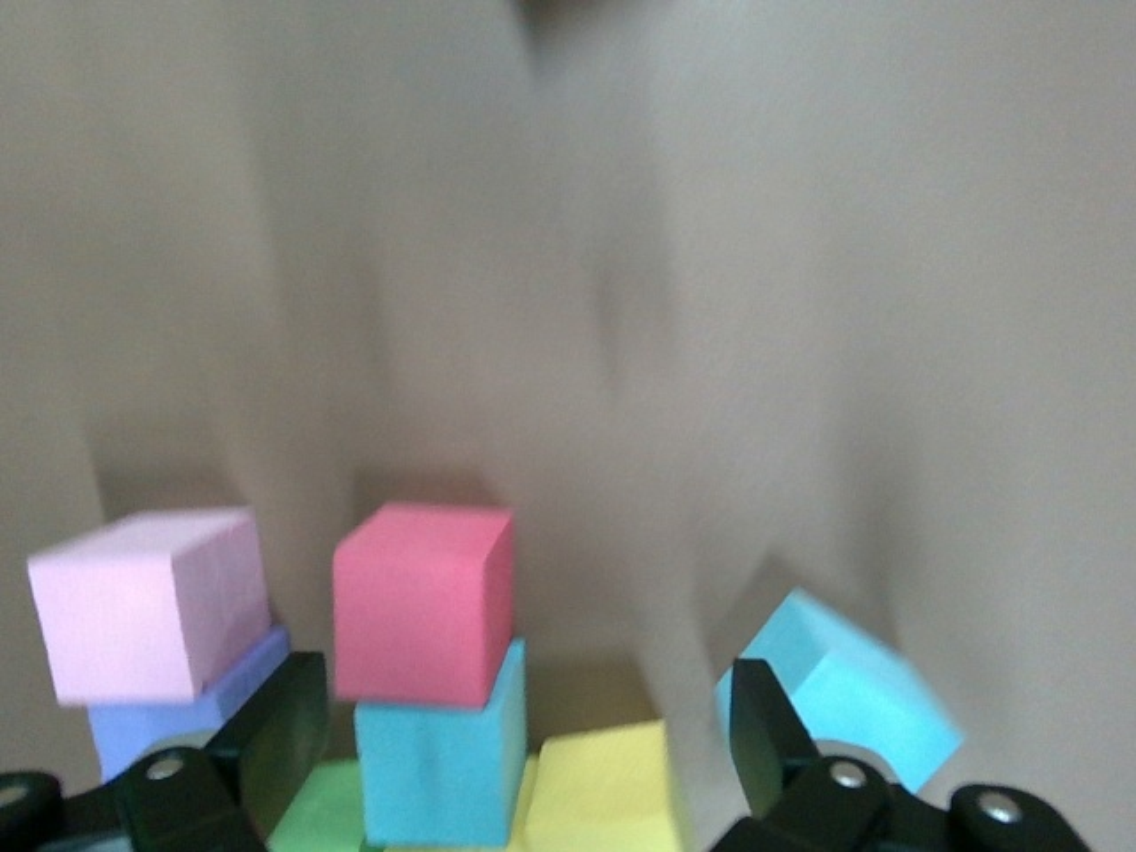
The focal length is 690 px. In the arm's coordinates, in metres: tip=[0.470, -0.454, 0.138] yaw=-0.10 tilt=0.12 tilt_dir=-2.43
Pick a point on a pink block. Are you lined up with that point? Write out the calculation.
Pink block: pixel (151, 602)
Where the gripper would land: (576, 517)
Error right in the image ≈ -0.161 m
Error up in the image ≈ -0.017 m
Image right, in the arm's axes = (cos(yaw), sin(yaw)) = (cos(-0.10), sin(-0.10)) = (0.995, -0.100)
Image up, in the arm's axes = (-sin(yaw), cos(yaw)) = (0.100, 0.995)
Move = error right × image right + error up × image up = -0.161 × (0.995, -0.100) + (-0.017) × (0.100, 0.995) = (-0.162, -0.001) m
New position = tip + move = (0.470, -0.454) + (-0.162, -0.001) = (0.308, -0.455) m
Length of the move = √((-0.162)² + (-0.001)²) = 0.162 m
Lined up (within 0.02 m)? 0.162 ≥ 0.02, so no
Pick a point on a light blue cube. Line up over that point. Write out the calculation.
Light blue cube: pixel (444, 767)
Where the gripper would land: (576, 517)
Error right in the image ≈ -0.049 m
Error up in the image ≈ -0.085 m
Image right, in the arm's axes = (cos(yaw), sin(yaw)) = (cos(-0.10), sin(-0.10)) = (0.995, -0.100)
Image up, in the arm's axes = (-sin(yaw), cos(yaw)) = (0.100, 0.995)
Move = error right × image right + error up × image up = -0.049 × (0.995, -0.100) + (-0.085) × (0.100, 0.995) = (-0.057, -0.080) m
New position = tip + move = (0.470, -0.454) + (-0.057, -0.080) = (0.413, -0.534) m
Length of the move = √((-0.057)² + (-0.080)²) = 0.098 m
Lined up already (within 0.02 m)? 0.098 ≥ 0.02, so no
